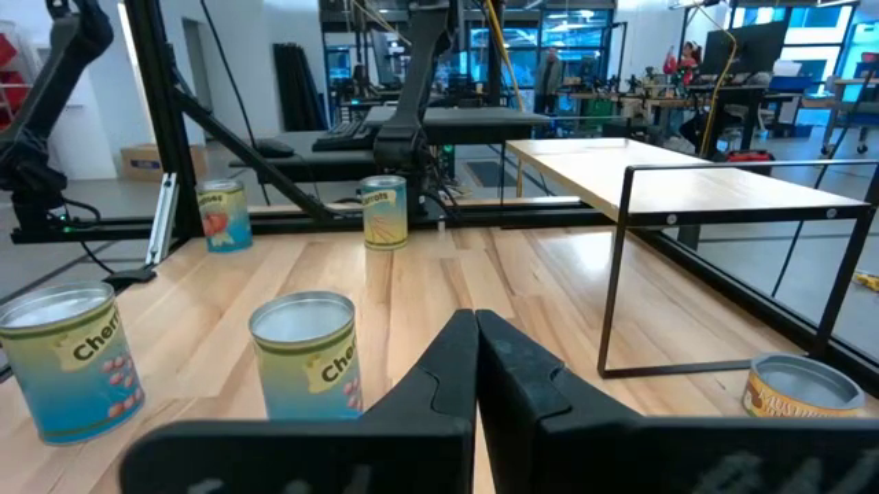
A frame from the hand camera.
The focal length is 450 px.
**how long the tall can seen at column 224, row 214 is?**
4 inches.

**Distance from camera: which is greater, the tin seen at column 794, row 389 or the tall can seen at column 224, row 214?**
The tall can.

